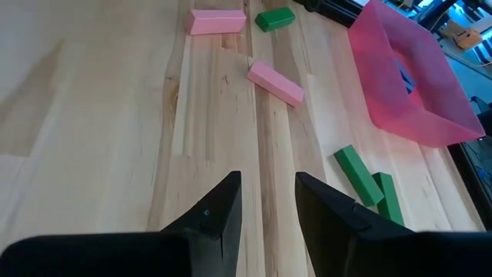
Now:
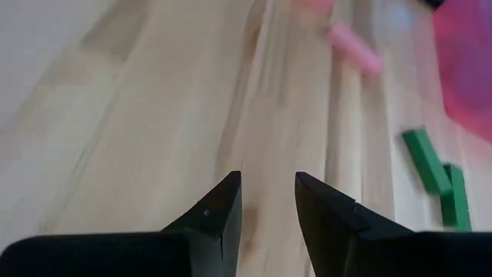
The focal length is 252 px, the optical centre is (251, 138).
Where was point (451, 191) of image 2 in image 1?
[384, 199]
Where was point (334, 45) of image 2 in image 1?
[257, 83]
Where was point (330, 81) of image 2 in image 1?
[257, 121]
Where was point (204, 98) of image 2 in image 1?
[127, 173]
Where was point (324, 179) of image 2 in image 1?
[262, 222]
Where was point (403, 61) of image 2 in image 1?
[327, 82]
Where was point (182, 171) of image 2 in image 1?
hidden
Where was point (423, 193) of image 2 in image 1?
hidden
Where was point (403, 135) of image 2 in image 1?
[335, 155]
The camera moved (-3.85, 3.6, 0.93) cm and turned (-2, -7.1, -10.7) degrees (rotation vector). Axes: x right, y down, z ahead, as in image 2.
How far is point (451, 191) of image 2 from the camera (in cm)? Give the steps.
In image 1: (384, 199)
Lens distortion: small
Corrected for the turn = (384, 199) rotated by (2, 7.1, 10.7) degrees = (411, 222)
Disparity in x = 411 − 451 = -40 px
Pixels from centre = 411 − 251 = 160 px
Depth = (focal length × move right − pixels from centre × move ahead) / disparity = (252 × (-3.85) − 160 × 0.93) / (-40) = (-970.2 − 148.8) / (-40) = -1119 / (-40) = 28.0 cm
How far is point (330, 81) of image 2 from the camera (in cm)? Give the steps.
In image 1: (257, 121)
Lens distortion: small
Corrected for the turn = (257, 121) rotated by (2, 7.1, 10.7) degrees = (292, 116)
Disparity in x = 292 − 330 = -38 px
Pixels from centre = 292 − 251 = 41 px
Depth = (focal length × move right − pixels from centre × move ahead) / disparity = (252 × (-3.85) − 41 × 0.93) / (-38) = (-970.2 − 38.13) / (-38) = -1008.33 / (-38) = 26.5 cm
